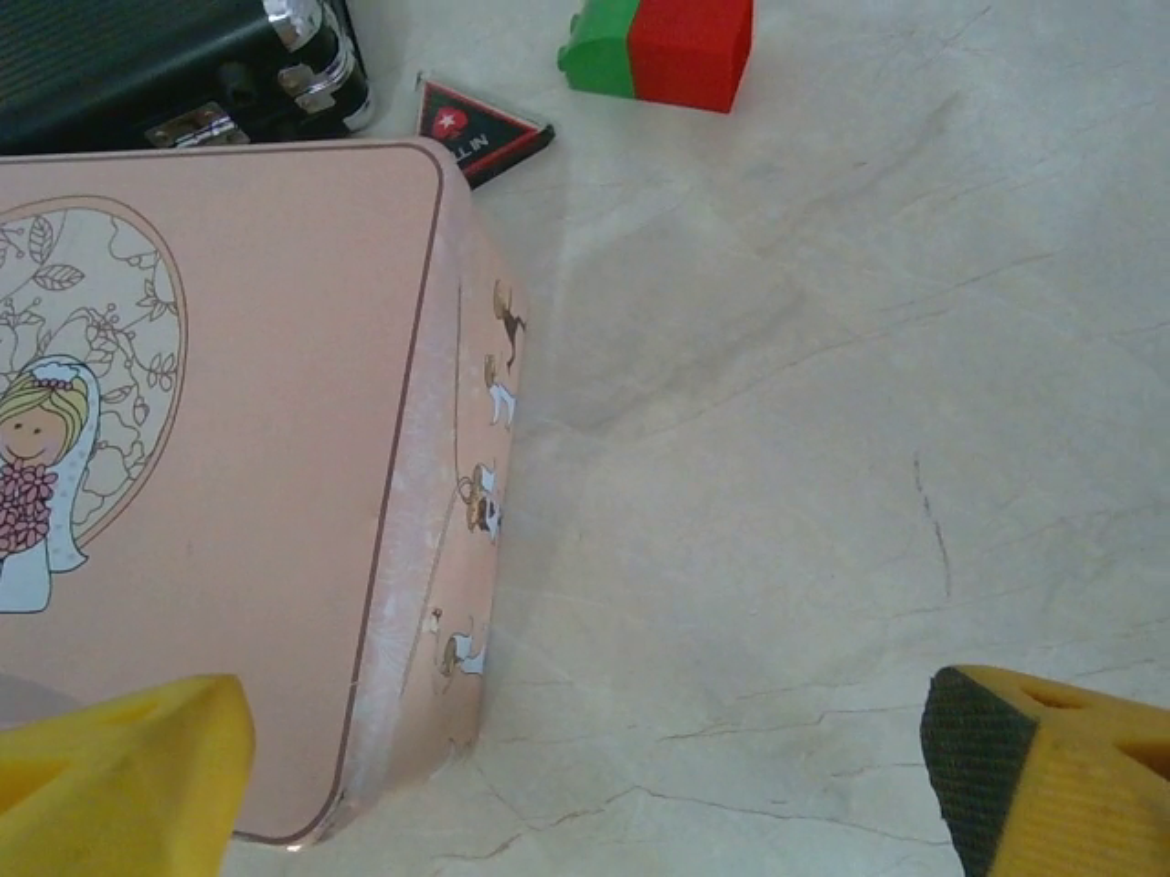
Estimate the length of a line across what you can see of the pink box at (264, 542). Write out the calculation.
True size: about 17.9 cm
Edges: (264, 147), (264, 841)
Apparent size = 841 - 147 = 694 px
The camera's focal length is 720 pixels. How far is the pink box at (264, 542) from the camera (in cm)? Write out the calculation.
Depth = focal length * true size / apparent size = 720 * 17.9 / 694 = 18.6 cm
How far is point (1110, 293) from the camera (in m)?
0.232
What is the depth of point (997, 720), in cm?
7.9
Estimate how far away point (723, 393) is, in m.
0.248
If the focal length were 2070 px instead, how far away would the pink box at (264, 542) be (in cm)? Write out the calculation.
Depth = focal length * true size / apparent size = 2070 * 17.9 / 694 = 53.4 cm
